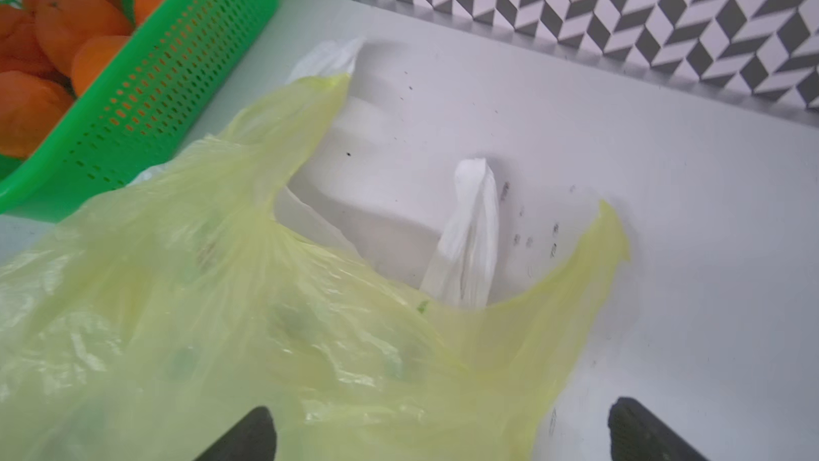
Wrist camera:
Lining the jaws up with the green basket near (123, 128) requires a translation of 238 mm to the left and 34 mm up.
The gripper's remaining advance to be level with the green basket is 209 mm.
